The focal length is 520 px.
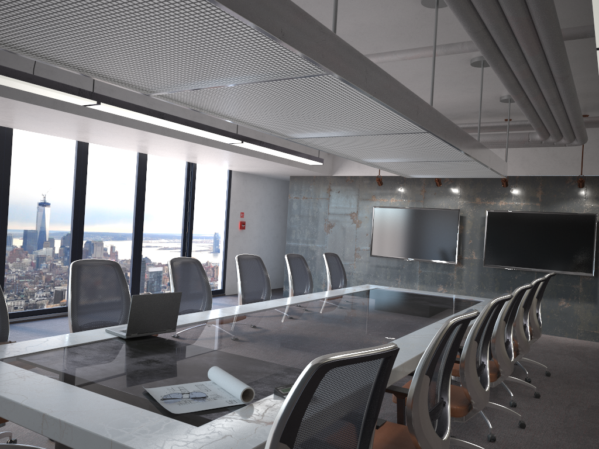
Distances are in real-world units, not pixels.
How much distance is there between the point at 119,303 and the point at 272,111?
188 centimetres

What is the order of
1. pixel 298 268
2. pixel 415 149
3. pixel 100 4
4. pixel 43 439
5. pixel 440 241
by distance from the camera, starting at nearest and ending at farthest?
pixel 100 4 → pixel 43 439 → pixel 415 149 → pixel 298 268 → pixel 440 241

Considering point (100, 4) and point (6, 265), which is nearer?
point (100, 4)

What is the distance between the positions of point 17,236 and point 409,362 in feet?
19.4

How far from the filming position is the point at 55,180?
739 centimetres

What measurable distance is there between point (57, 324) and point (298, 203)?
5279 millimetres

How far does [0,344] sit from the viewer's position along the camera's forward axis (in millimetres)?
3026

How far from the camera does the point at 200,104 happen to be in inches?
142

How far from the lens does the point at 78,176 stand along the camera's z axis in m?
7.68

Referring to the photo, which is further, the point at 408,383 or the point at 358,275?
the point at 358,275

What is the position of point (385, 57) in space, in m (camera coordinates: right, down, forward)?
(0.81, -1.58, 4.88)

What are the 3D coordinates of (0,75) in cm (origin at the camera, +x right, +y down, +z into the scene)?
(-214, -107, 372)

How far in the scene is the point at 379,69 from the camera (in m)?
3.09

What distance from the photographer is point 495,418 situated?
4.32 m

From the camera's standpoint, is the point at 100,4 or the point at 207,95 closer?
the point at 100,4

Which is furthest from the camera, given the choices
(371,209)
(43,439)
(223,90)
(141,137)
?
(371,209)

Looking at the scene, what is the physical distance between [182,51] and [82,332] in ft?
6.31

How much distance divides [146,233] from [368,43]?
5.35 m

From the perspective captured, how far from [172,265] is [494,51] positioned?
3.07m

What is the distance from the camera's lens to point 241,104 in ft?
11.6

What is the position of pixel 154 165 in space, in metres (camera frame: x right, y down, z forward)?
(-2.50, -1.02, 8.95)

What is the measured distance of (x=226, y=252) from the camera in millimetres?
10590

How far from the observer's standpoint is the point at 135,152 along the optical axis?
8.57 m
